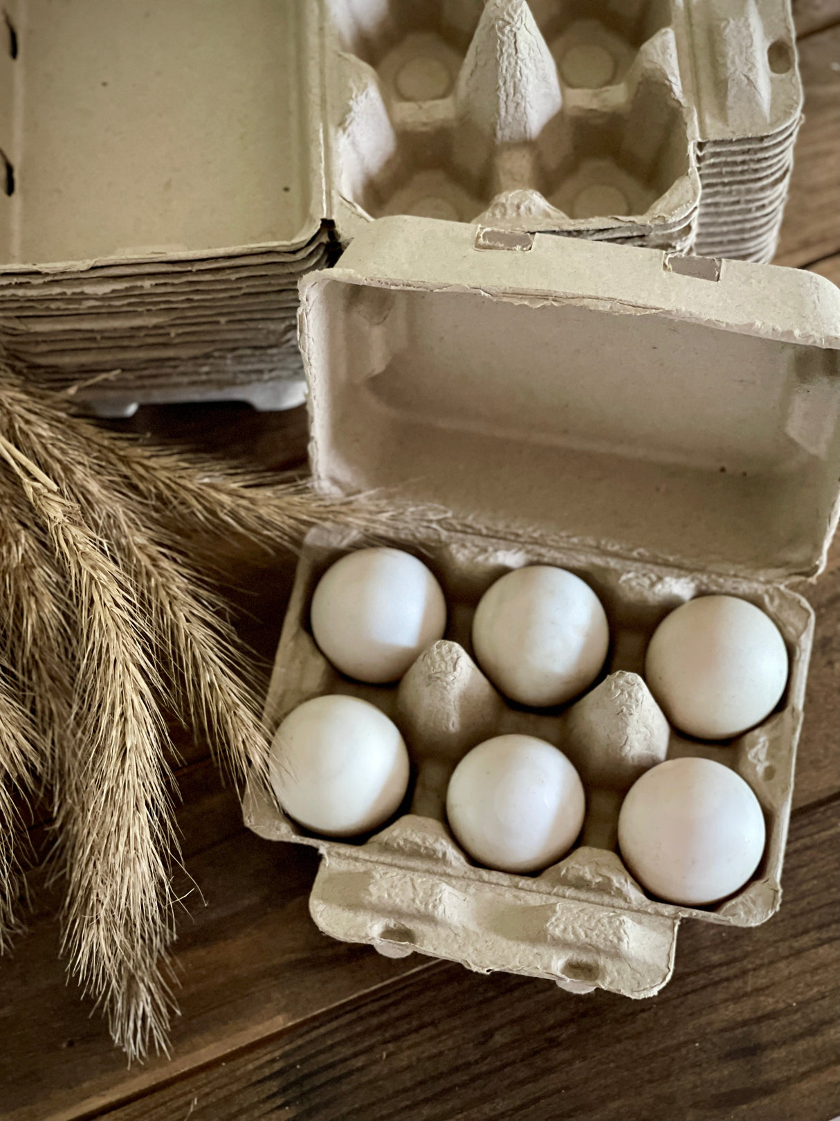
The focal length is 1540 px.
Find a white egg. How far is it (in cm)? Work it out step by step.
Position in the image: (691, 831)
Endpoints: (642, 776), (740, 887)
Apparent size = √((740 - 642)² + (887 - 776)²) = 148 px
Real size ≈ 4.5 cm
Depth = focal length × real size / apparent size = 1540 × 4.5 / 148 = 46.8 cm
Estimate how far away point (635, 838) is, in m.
0.47
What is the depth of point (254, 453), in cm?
57.9
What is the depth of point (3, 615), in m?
0.49
